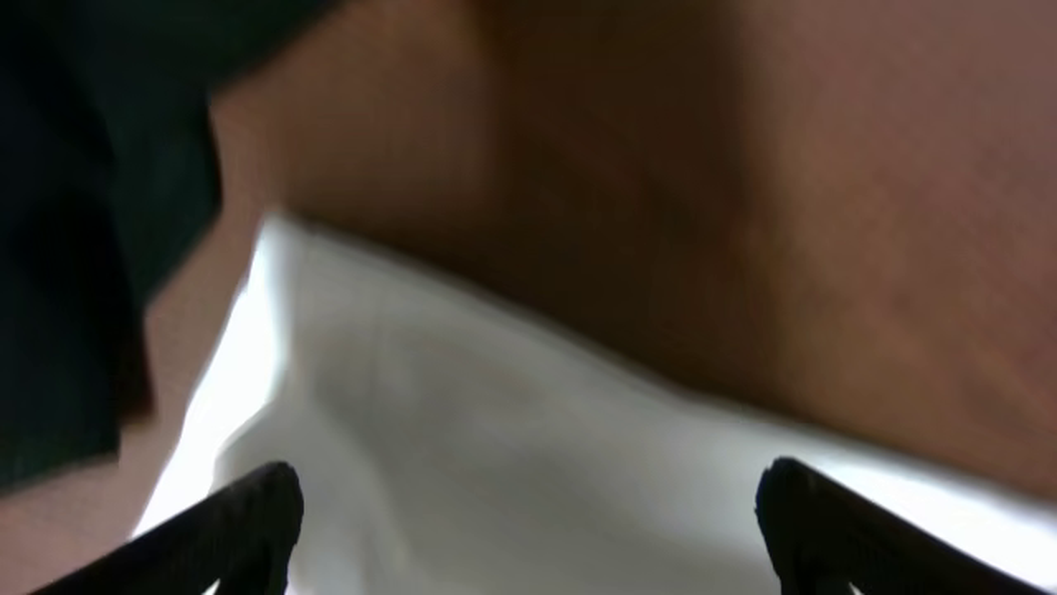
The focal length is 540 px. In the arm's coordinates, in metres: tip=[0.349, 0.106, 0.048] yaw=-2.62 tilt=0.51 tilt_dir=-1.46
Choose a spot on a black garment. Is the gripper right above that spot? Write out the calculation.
Black garment: at (116, 65)
Where the gripper would land: (484, 418)
Offset right in the picture ≈ -0.086 m
Offset up in the picture ≈ 0.087 m
Picture right, in the arm's axes = (cos(yaw), sin(yaw)) = (cos(-2.62), sin(-2.62)) = (-0.867, -0.498)
Picture up, in the arm's axes = (-sin(yaw), cos(yaw)) = (0.498, -0.867)
Move = offset right * picture right + offset up * picture up = -0.086 * (-0.867, -0.498) + 0.087 * (0.498, -0.867) = (0.118, -0.033) m
Goal = tip + move = (0.349, 0.106) + (0.118, -0.033) = (0.467, 0.073) m
Distance to move = sqrt(0.118^2 + (-0.033)^2) = 0.123 m
Lined up (within 0.02 m)? 0.123 >= 0.02, so no
